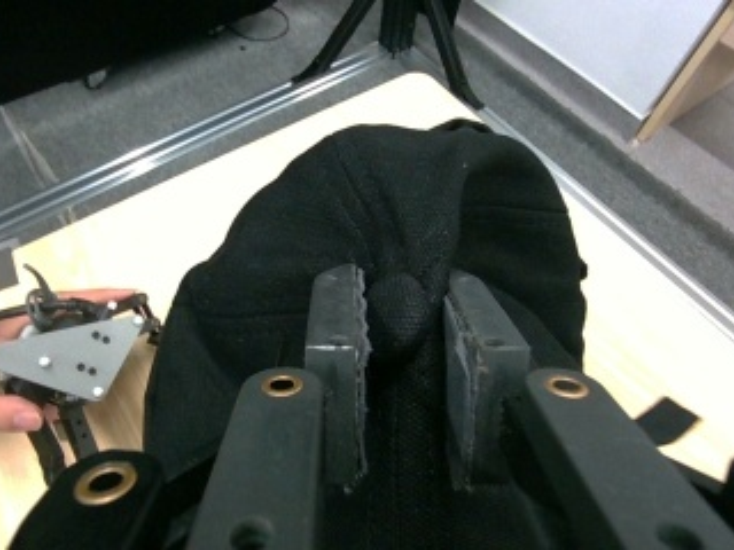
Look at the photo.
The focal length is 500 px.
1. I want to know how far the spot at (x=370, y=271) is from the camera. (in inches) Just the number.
4.5
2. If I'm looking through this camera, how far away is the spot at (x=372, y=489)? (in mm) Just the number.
91
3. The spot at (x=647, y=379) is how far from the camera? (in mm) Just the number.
446
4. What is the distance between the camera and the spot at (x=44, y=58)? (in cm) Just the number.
134.0
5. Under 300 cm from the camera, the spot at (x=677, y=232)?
yes
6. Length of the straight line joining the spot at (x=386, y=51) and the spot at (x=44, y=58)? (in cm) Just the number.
100.6
